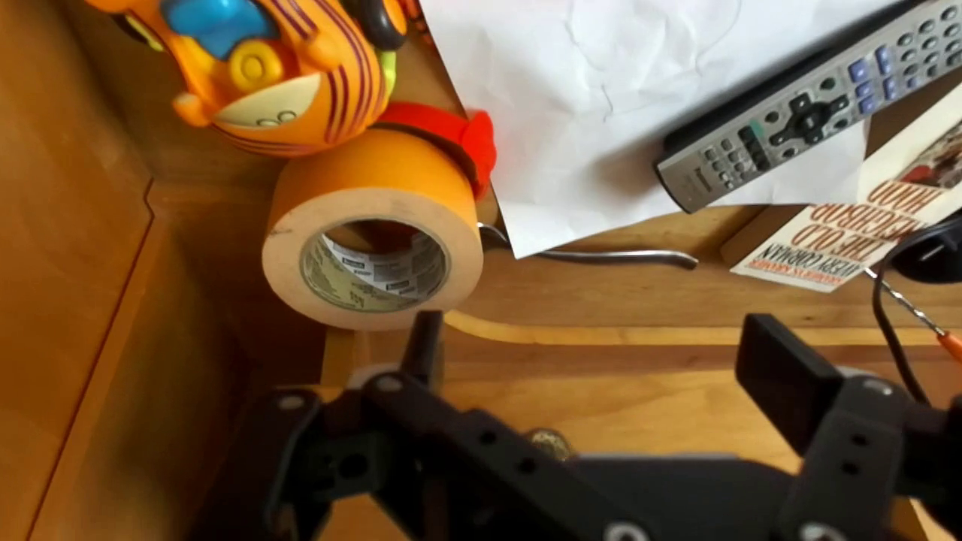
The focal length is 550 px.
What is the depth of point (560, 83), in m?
0.271
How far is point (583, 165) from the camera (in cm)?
32.6
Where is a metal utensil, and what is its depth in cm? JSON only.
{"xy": [673, 258], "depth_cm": 39.8}
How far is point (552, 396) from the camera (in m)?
0.501
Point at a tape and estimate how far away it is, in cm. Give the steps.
Location: (376, 196)
Opposite edges: (263, 248), (476, 214)
Apparent size = sqrt((476 - 263)^2 + (248 - 214)^2) = 216 px
True size: about 11.0 cm
Depth = focal length * true size / apparent size = 550 * 11.0 / 216 = 28.0 cm
